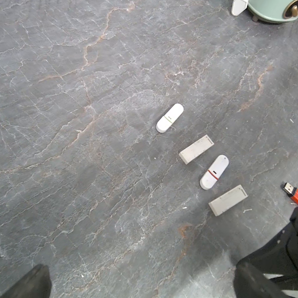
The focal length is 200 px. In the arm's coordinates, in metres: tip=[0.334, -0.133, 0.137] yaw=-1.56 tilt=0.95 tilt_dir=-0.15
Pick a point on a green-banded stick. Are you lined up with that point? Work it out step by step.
Green-banded stick: pixel (169, 117)
Where the gripper would land if lowered vertically: (112, 269)
Error right in the picture ≈ 0.071 m
Error up in the picture ≈ 0.188 m
Picture right, in the arm's axes = (cos(yaw), sin(yaw)) = (cos(-1.56), sin(-1.56)) = (0.011, -1.000)
Picture up, in the arm's axes = (-sin(yaw), cos(yaw)) = (1.000, 0.011)
Move = error right · picture right + error up · picture up = 0.071 · (0.011, -1.000) + 0.188 · (1.000, 0.011) = (0.189, -0.069) m
Goal = tip + move = (0.334, -0.133) + (0.189, -0.069) = (0.523, -0.202) m
Distance to move = √(0.189² + (-0.069)²) = 0.201 m
Lined up (within 0.02 m)? 0.201 ≥ 0.02, so no
